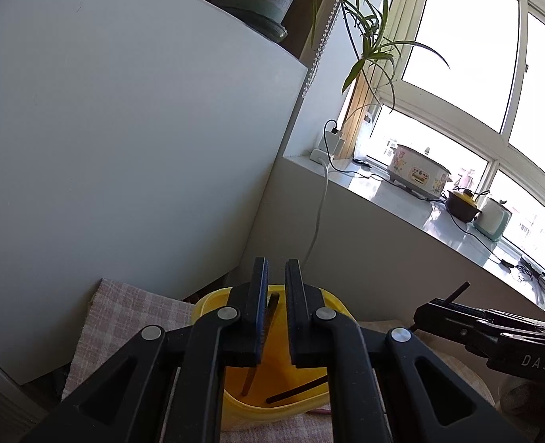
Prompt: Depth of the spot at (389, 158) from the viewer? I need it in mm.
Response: approximately 1077 millimeters

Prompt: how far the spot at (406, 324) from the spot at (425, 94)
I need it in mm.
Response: approximately 1011 millimeters

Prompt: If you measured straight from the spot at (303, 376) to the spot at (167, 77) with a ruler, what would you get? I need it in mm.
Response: approximately 368 millimeters

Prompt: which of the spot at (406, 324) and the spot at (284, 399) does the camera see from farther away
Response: the spot at (406, 324)

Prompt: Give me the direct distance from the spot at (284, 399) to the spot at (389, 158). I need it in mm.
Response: approximately 1139 millimeters

